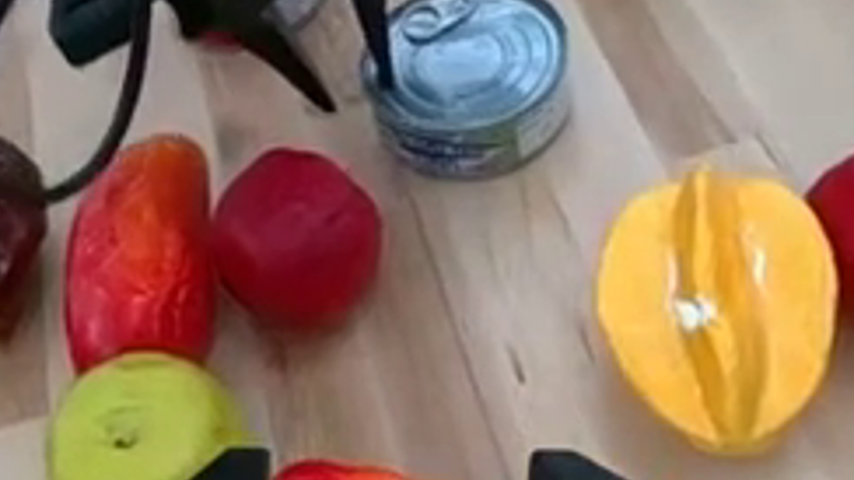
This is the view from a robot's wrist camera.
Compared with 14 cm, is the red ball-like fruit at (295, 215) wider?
no

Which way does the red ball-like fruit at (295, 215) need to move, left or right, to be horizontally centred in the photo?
right

